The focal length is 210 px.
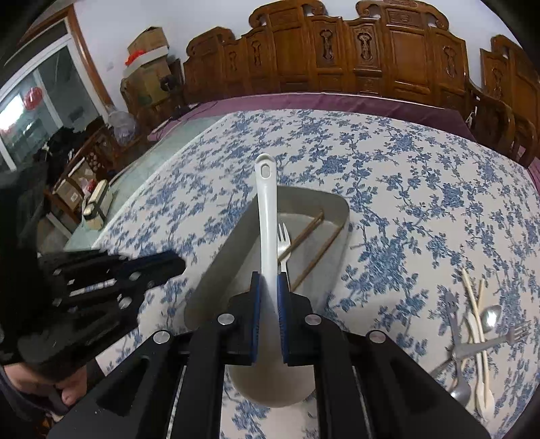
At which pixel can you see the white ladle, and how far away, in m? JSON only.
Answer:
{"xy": [266, 216], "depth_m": 0.139}

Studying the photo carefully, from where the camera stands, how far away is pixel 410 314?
0.17 meters

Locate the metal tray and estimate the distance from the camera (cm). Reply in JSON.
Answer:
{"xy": [219, 258], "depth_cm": 22.9}

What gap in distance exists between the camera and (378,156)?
346 mm

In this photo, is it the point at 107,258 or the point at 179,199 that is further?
the point at 179,199

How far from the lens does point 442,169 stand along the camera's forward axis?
28.6 centimetres

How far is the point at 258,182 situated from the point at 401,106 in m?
1.01

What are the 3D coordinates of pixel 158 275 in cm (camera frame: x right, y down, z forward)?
(-8.2, 3.5, 13.6)

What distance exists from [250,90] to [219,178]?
1192mm

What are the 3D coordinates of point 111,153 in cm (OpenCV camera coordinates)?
(-123.9, -58.5, 121.0)

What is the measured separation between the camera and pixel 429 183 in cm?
27.6

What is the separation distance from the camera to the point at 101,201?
0.48m

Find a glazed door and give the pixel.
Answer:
(36, 111)

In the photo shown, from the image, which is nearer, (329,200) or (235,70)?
(329,200)

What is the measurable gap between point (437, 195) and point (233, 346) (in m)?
0.36

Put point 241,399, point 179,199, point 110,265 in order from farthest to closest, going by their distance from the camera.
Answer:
point 179,199
point 241,399
point 110,265

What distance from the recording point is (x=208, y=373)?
0.05 metres

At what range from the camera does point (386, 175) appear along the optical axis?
12.22 inches

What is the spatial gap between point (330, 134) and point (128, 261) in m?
0.46

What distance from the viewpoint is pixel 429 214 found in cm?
24.2
